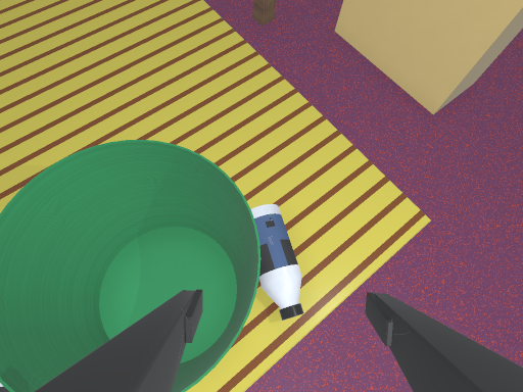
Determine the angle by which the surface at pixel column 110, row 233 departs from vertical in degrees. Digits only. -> 9
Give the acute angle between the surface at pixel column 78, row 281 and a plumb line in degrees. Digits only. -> 9
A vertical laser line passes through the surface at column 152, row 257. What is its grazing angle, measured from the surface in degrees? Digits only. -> 90
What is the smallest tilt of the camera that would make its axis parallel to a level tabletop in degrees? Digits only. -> 66
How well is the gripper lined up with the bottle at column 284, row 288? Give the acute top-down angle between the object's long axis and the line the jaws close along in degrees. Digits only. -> 73
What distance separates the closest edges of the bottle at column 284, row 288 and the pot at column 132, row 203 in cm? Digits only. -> 2.2
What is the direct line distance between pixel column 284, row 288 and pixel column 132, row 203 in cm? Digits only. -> 22.4
